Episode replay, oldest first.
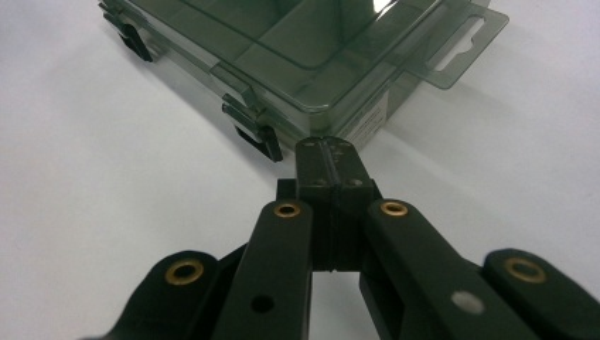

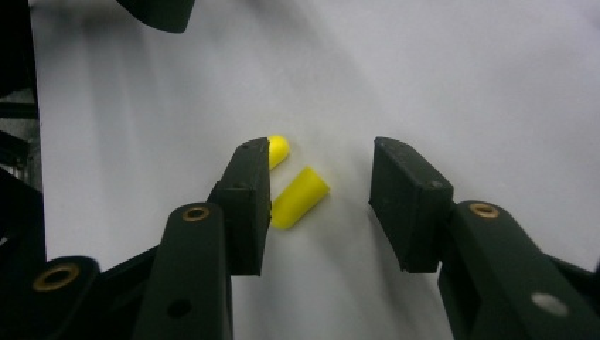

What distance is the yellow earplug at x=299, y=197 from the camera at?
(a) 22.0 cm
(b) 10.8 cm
b

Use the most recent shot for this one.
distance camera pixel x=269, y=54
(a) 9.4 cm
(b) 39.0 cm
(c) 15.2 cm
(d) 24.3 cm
c

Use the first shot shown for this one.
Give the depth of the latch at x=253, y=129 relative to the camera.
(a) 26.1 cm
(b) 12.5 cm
b

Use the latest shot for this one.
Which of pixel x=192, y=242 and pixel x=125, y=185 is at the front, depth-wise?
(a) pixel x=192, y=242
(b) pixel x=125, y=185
a

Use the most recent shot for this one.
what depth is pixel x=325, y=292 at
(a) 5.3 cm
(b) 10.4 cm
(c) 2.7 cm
b

